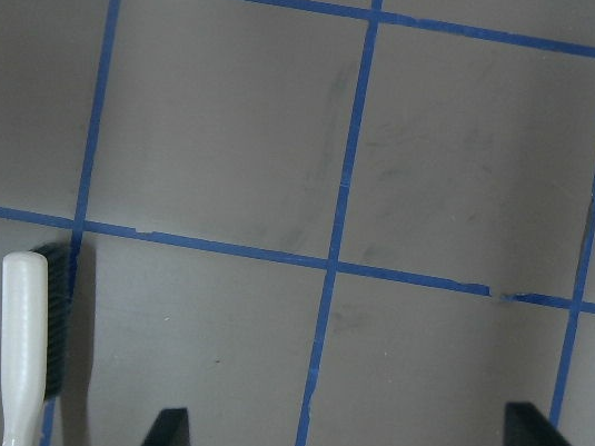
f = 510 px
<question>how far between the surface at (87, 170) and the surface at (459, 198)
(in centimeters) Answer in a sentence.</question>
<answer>As the crow flies, the surface at (87, 170) to the surface at (459, 198) is 35.4 cm.</answer>
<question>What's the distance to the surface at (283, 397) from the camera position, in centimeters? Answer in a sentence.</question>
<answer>The z-distance from the camera to the surface at (283, 397) is 49.4 cm.</answer>
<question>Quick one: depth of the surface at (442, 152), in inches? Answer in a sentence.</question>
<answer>Measured from the camera, the surface at (442, 152) is 19.1 in away.</answer>
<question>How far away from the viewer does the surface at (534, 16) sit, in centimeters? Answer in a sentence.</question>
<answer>The depth of the surface at (534, 16) is 47.8 cm.</answer>
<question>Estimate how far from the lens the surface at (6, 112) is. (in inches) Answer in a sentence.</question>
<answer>The depth of the surface at (6, 112) is 19.3 in.</answer>
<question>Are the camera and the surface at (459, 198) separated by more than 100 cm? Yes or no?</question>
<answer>No</answer>
